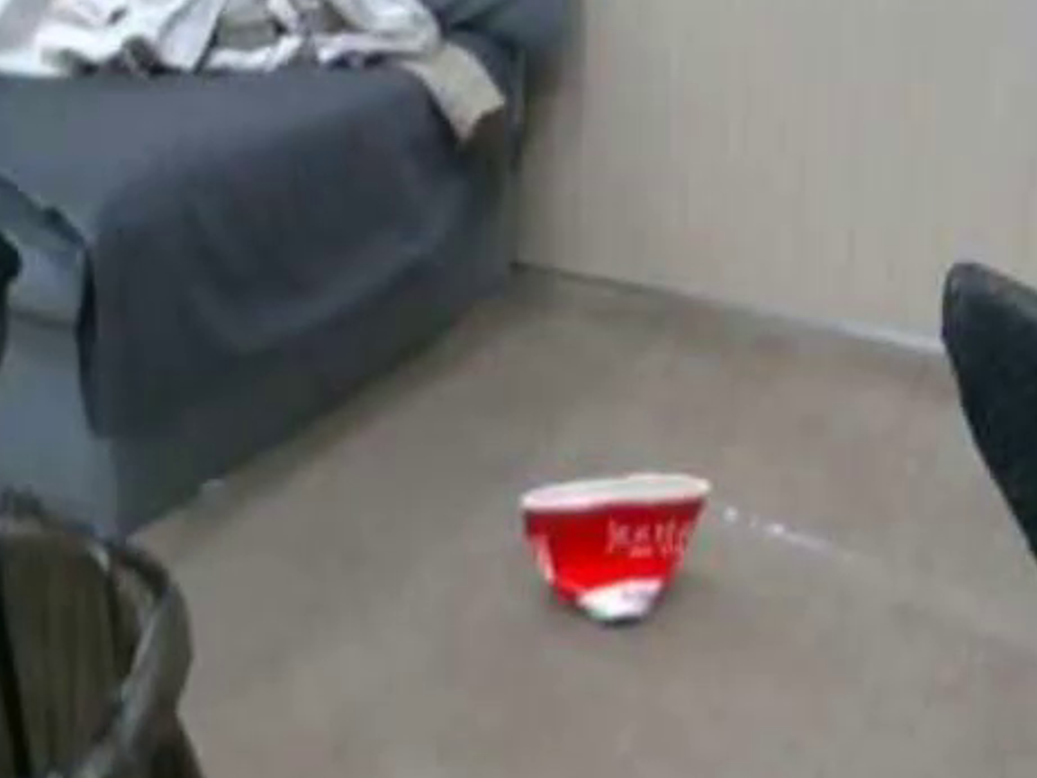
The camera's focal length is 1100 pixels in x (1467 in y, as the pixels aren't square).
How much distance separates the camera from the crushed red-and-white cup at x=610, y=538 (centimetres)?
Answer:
approx. 89.9cm
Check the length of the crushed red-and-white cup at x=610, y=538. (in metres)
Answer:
approx. 0.130m
